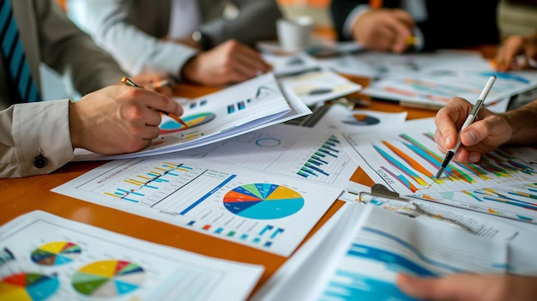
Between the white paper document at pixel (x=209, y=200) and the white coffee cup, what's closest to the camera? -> white paper document
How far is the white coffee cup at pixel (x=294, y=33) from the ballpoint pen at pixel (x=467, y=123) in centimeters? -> 59.3
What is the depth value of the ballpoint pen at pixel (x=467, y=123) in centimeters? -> 70.8
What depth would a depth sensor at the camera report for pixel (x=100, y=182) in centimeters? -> 67.3
